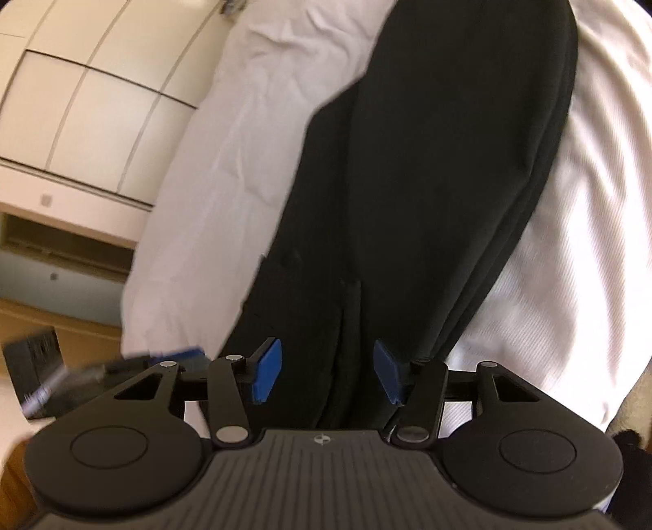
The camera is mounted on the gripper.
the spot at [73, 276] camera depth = 2.478 metres
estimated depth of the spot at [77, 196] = 1.574 metres
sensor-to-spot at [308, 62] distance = 0.440 metres
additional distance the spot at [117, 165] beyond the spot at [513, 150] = 1.531 metres
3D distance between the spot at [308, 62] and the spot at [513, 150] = 0.443 metres
